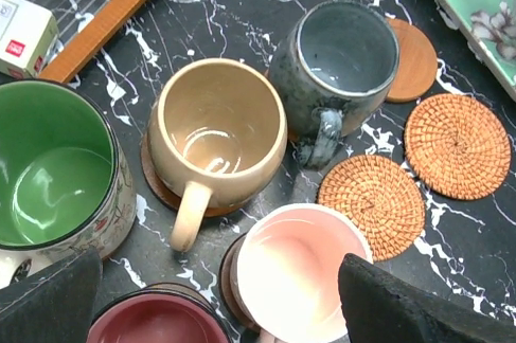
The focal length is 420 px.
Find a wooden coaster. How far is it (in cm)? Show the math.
Position in the image: (457, 146)
Endpoints: (417, 106), (498, 186)
Size in pixels = √((498 − 417)² + (186 − 106)²) = 114 px
True size ≈ 10.7 cm
Distance = focal length × true size ÷ size in pixels = 420 × 10.7 ÷ 114 = 39.4 cm
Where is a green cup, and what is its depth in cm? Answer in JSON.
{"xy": [33, 180], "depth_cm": 32.7}
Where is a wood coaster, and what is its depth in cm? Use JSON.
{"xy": [416, 70], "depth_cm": 40.4}
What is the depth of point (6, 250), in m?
0.220
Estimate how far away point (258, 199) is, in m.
0.365
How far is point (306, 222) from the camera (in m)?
0.283
